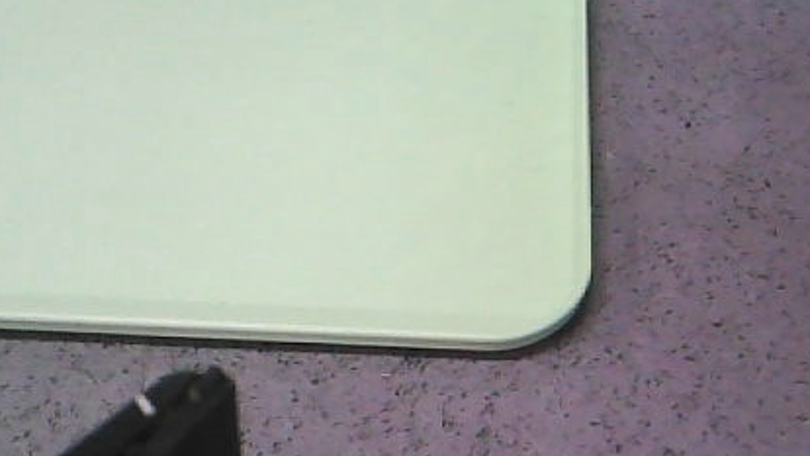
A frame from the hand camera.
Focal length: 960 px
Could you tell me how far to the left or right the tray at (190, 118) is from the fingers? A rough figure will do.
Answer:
5 in to the left.
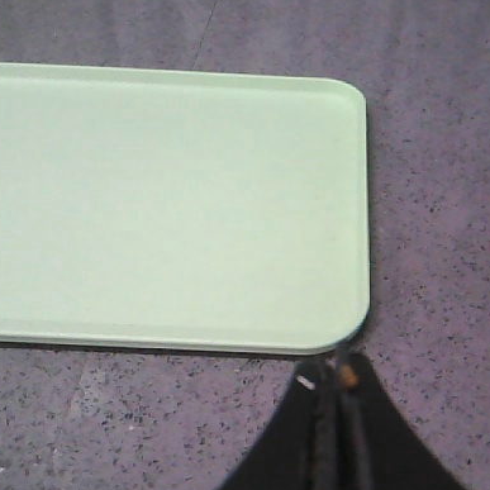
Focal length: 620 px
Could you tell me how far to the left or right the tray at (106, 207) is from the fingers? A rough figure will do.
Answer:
5 in to the left.
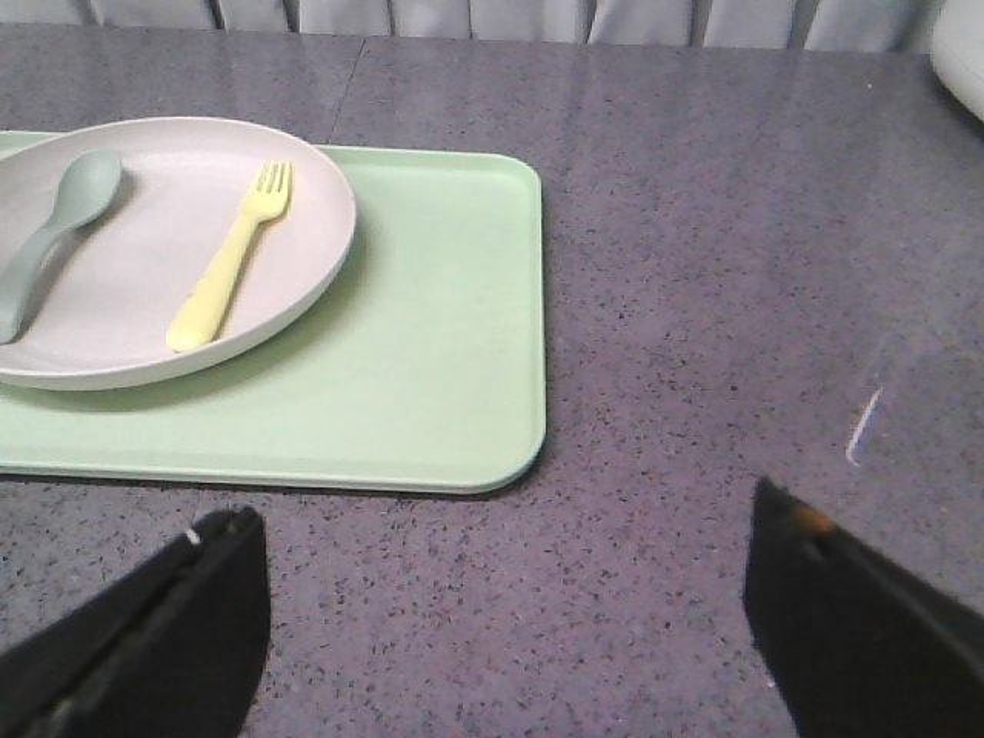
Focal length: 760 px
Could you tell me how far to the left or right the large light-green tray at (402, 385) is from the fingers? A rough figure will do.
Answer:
2 in to the left.
